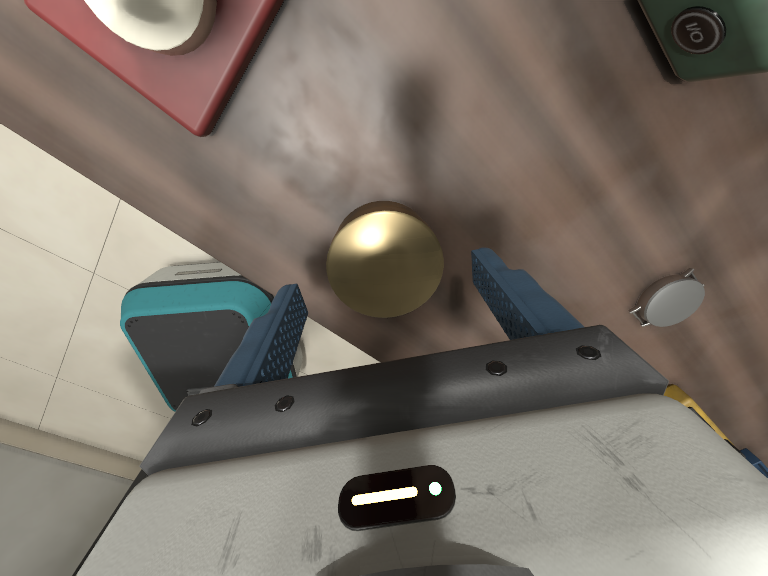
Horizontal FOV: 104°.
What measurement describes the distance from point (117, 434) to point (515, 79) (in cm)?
205.1

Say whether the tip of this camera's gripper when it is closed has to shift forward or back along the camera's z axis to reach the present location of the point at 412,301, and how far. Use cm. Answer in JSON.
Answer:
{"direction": "forward", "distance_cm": 2.3}

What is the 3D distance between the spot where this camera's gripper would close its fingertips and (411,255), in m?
0.02

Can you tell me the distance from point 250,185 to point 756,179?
320 mm

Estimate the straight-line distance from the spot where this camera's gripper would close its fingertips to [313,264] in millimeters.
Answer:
67

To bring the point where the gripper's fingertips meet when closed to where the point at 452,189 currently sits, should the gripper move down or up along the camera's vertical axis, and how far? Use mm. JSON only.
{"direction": "up", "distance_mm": 58}

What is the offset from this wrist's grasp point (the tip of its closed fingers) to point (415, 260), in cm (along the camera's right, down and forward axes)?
(1.7, -1.3, 0.9)

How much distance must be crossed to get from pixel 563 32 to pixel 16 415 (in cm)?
224.8

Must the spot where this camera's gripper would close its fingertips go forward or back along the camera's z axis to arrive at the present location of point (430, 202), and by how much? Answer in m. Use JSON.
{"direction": "forward", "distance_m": 0.026}

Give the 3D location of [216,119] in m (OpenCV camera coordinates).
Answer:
(-0.088, -0.089, 0.157)

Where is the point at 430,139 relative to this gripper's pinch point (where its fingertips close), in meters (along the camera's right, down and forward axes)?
(0.026, -0.083, 0.009)

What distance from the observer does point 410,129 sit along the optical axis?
0.17 metres

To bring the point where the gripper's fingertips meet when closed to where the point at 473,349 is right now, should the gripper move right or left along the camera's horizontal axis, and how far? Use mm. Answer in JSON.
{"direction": "right", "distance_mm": 21}

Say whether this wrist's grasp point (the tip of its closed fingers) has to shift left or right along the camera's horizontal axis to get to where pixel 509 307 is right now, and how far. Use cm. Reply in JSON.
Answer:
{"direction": "right", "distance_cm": 4.6}

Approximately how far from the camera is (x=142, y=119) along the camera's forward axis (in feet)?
0.53

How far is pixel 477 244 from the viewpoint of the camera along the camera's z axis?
20.5cm

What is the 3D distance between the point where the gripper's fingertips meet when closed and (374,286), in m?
0.02

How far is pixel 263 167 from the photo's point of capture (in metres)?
0.17

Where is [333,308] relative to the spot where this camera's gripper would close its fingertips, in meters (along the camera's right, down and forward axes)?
(-0.039, 0.018, 0.061)

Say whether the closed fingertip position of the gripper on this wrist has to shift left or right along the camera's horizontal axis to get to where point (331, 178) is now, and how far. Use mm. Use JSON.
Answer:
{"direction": "left", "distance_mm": 33}
